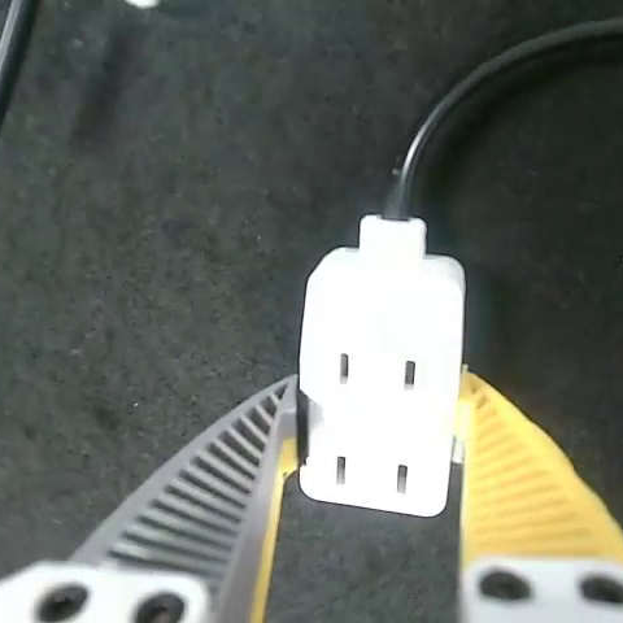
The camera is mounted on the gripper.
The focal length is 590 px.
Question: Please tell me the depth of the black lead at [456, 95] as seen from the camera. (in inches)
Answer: 4.3 inches.

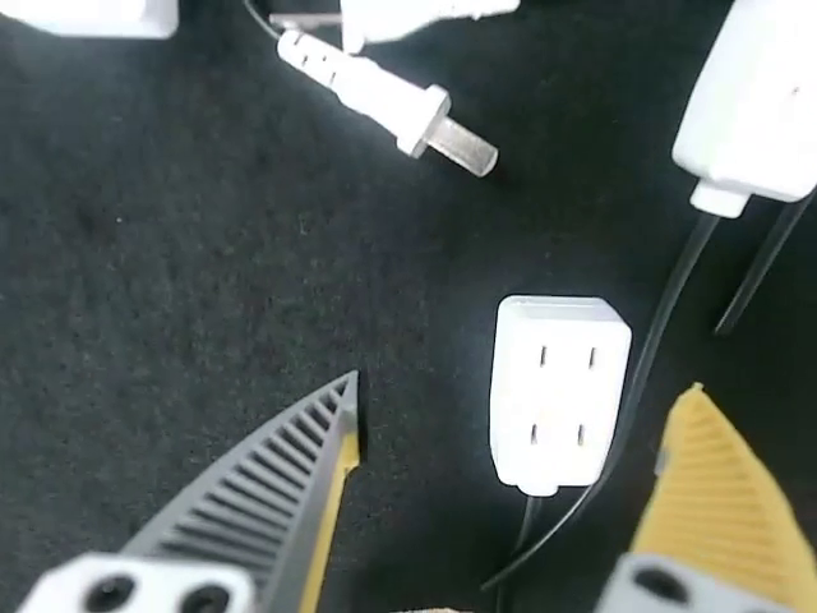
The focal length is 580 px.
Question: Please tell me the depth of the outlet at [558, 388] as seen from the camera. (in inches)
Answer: 5.6 inches.

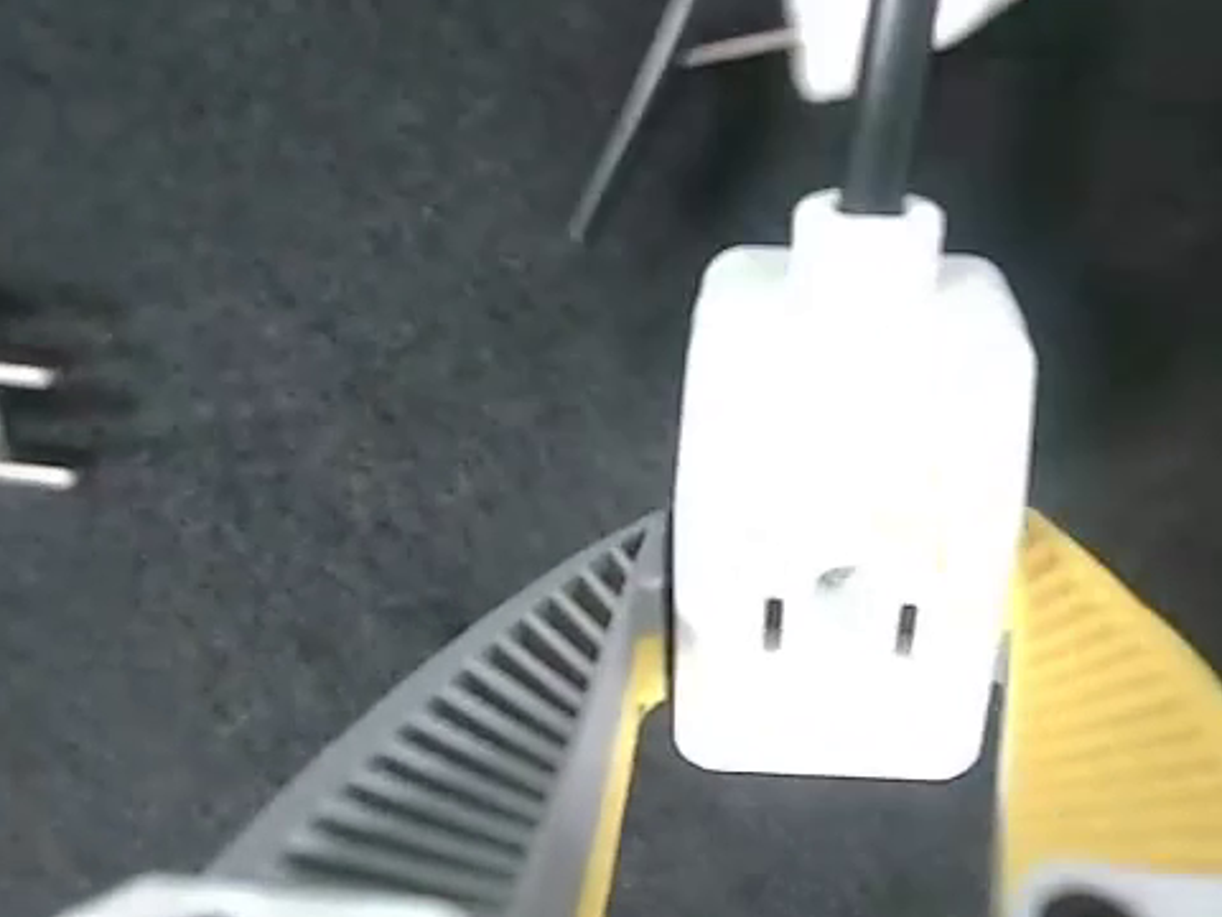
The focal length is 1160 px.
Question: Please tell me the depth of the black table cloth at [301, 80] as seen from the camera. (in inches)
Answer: 4.6 inches.

